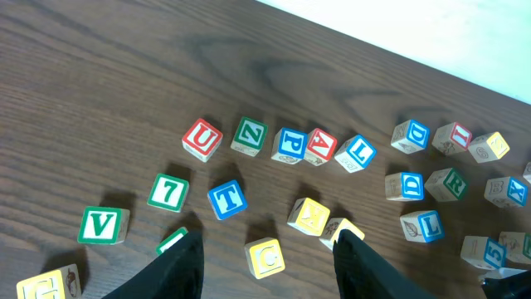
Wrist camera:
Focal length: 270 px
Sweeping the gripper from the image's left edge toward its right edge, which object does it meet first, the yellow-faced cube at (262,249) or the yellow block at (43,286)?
the yellow block
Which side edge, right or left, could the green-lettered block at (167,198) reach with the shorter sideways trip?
left
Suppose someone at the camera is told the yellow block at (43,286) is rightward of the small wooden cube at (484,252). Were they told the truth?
no
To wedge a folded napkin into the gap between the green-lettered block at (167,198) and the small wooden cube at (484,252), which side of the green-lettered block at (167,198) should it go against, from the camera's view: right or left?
right
